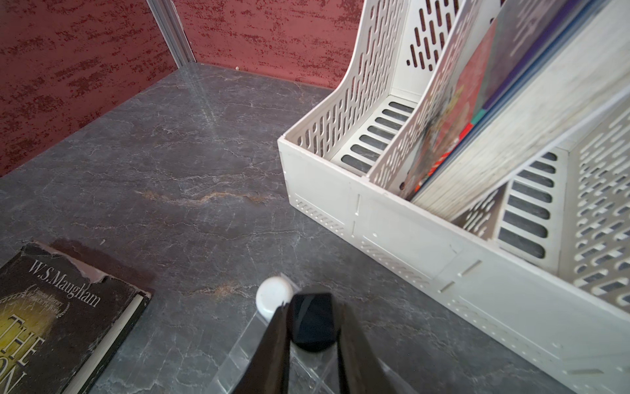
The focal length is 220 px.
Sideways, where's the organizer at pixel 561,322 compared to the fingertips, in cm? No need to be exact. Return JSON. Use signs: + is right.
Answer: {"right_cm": 14}
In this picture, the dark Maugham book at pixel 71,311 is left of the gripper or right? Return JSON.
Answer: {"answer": "left"}
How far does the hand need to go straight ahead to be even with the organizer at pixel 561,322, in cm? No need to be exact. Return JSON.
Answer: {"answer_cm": 2}
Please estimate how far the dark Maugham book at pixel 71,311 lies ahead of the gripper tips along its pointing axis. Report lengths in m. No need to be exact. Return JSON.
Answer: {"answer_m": 0.06}
